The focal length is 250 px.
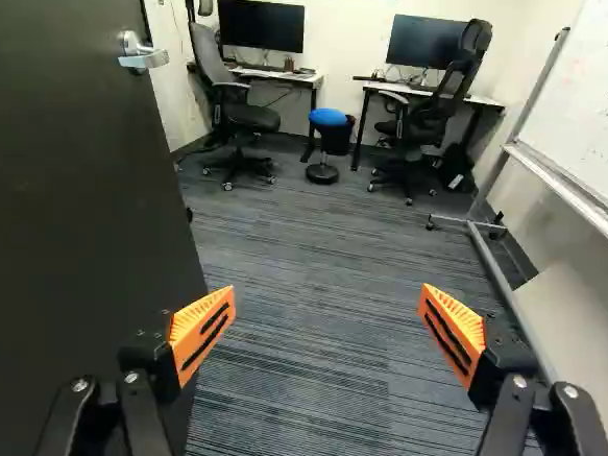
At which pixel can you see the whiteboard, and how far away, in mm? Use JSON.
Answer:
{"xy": [568, 115], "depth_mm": 1012}

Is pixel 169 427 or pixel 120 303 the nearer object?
pixel 120 303

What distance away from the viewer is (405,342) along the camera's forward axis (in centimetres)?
108.5

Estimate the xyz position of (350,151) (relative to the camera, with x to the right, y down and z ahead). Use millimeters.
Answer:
(578, -935, 3017)

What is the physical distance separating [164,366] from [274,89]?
10.588 ft

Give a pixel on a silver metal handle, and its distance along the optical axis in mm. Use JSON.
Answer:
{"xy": [143, 54], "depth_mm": 543}

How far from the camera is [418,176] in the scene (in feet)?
8.447

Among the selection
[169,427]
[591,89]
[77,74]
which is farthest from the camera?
[591,89]

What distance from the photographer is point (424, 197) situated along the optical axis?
7.254 ft

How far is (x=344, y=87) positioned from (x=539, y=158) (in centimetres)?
208.0

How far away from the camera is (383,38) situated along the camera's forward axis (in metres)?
2.370

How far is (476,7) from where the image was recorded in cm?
210.2

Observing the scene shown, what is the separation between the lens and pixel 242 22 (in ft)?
7.900

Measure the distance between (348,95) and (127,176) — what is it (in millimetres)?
2720

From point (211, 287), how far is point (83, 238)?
94.0 cm

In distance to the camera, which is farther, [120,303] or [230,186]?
[230,186]

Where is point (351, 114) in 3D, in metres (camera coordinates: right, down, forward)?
(0.554, -1.308, 2.840)

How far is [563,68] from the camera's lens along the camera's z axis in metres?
1.085

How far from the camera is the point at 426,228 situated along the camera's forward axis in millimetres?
1822
